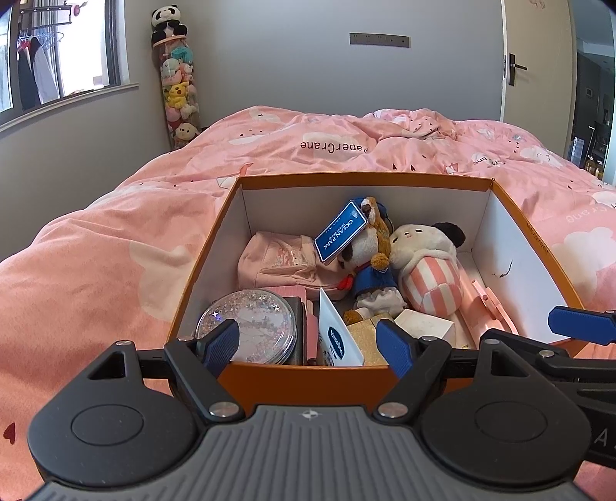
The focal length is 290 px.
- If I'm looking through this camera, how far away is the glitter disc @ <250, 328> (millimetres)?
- Depth: 177 mm.
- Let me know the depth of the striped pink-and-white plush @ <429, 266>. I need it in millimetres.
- The striped pink-and-white plush @ <429, 266> sits about 255 mm away.
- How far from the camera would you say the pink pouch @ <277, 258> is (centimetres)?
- It's about 31.1 cm away.
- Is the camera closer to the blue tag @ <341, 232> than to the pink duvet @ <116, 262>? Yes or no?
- No.
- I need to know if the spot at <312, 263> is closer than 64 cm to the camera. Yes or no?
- Yes.
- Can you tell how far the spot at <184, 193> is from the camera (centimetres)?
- It's about 40.3 cm away.
